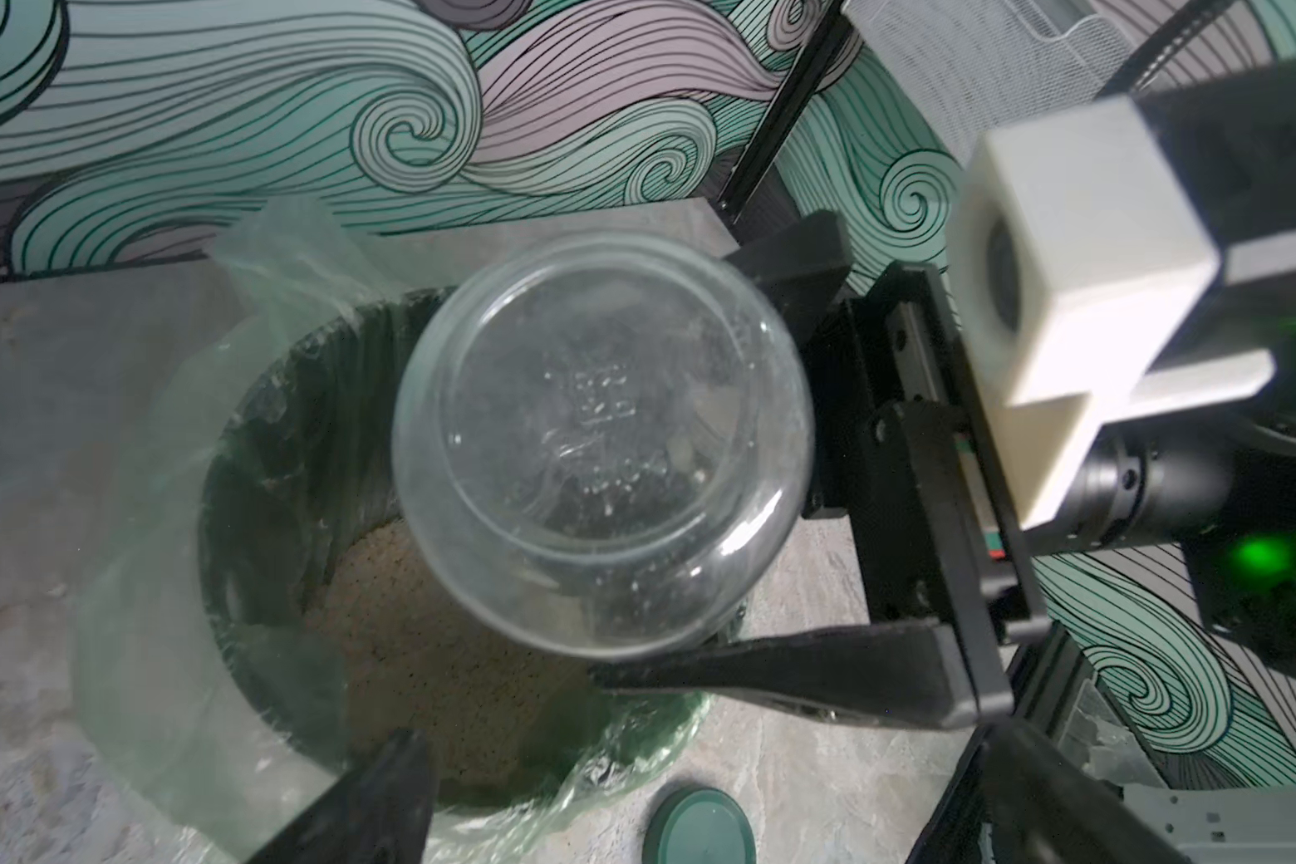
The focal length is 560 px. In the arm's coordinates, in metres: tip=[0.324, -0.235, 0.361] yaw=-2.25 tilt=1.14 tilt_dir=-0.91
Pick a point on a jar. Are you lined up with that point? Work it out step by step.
Jar: pixel (604, 444)
Spot straight below the gripper: (559, 791)
Error right in the image ≈ -0.026 m (measured parallel to the ground, though from here the point appears right of the landing spot)
Error up in the image ≈ 0.045 m
Image right, in the arm's axes = (cos(yaw), sin(yaw)) = (cos(-2.25), sin(-2.25)) = (-0.628, -0.778)
Image up, in the arm's axes = (-sin(yaw), cos(yaw)) = (0.778, -0.628)
Move = error right × image right + error up × image up = -0.026 × (-0.628, -0.778) + 0.045 × (0.778, -0.628) = (0.051, -0.008) m
Goal = tip + move = (0.324, -0.235) + (0.051, -0.008) = (0.375, -0.243) m
Length of the move = √(0.051² + (-0.008)²) = 0.052 m
Lined up (within 0.02 m)? 0.052 ≥ 0.02, so no
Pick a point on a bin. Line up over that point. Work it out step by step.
Bin: pixel (226, 478)
Spot straight below the gripper: (559, 791)
Error right in the image ≈ -0.116 m
Error up in the image ≈ 0.077 m
Image right, in the arm's axes = (cos(yaw), sin(yaw)) = (cos(-2.25), sin(-2.25)) = (-0.628, -0.778)
Image up, in the arm's axes = (-sin(yaw), cos(yaw)) = (0.778, -0.628)
Move = error right × image right + error up × image up = -0.116 × (-0.628, -0.778) + 0.077 × (0.778, -0.628) = (0.133, 0.042) m
Goal = tip + move = (0.324, -0.235) + (0.133, 0.042) = (0.457, -0.193) m
Length of the move = √(0.133² + 0.042²) = 0.139 m
Lined up already (within 0.02 m)? 0.139 ≥ 0.02, so no
